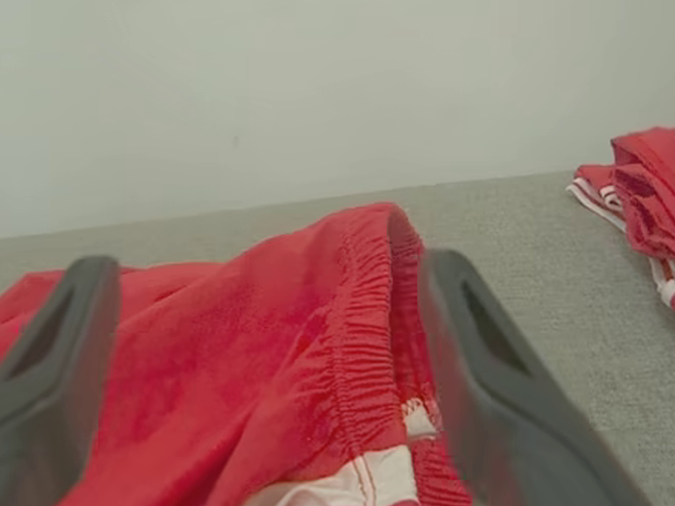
distance between the spot at <333, 425> and the elastic waistband at <387, 367> ... 2.3 cm
measured distance the spot at <566, 285> to the spot at <230, 502> ... 19.7 cm
the spot at <333, 425> vs the spot at <272, 26> nearer ... the spot at <333, 425>
line length the spot at <367, 489> to the spot at <290, 405> ... 3.2 cm
the elastic waistband at <387, 367> observed depth ... 21.7 cm
distance camera to the spot at <197, 59> ... 60.2 cm
spatial distance the spot at <197, 59> to the spot at <272, 26> ... 6.7 cm
